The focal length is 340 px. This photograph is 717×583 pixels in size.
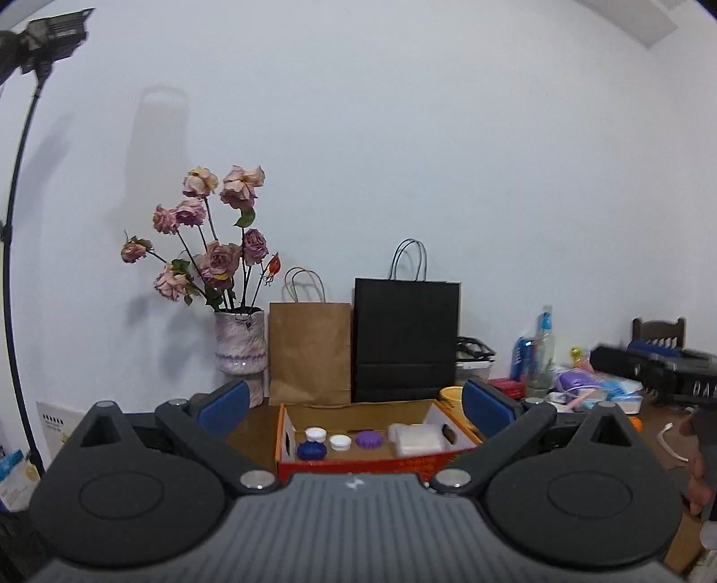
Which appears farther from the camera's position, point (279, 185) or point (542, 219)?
point (542, 219)

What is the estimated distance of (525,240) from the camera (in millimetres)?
916

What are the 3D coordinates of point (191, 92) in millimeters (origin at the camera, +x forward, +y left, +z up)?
(773, 500, 621)

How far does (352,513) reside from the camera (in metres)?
0.049

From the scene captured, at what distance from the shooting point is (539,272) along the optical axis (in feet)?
3.049

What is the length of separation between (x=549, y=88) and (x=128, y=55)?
150.6cm

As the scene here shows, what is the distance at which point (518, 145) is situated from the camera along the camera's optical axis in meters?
0.889

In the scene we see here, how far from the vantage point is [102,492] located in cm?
4.2

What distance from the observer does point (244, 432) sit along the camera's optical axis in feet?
2.092

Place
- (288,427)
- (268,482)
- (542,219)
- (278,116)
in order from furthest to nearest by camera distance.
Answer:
1. (542,219)
2. (278,116)
3. (288,427)
4. (268,482)

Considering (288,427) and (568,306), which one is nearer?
(288,427)

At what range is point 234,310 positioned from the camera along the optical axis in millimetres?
749

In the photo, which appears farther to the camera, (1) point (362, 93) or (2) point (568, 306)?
(2) point (568, 306)

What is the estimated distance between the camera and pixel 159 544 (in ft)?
0.114

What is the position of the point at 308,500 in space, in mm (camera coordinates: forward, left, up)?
(53, 9, -37)

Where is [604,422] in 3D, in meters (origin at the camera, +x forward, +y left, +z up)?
(0.075, -0.073, -0.037)

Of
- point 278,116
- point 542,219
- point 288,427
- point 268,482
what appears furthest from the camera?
point 542,219

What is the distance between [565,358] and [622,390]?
0.960ft

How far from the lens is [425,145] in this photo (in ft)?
2.824

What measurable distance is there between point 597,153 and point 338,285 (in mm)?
1073

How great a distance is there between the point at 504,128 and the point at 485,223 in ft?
1.080

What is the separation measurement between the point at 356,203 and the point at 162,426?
832 millimetres

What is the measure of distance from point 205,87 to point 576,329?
55.82 inches
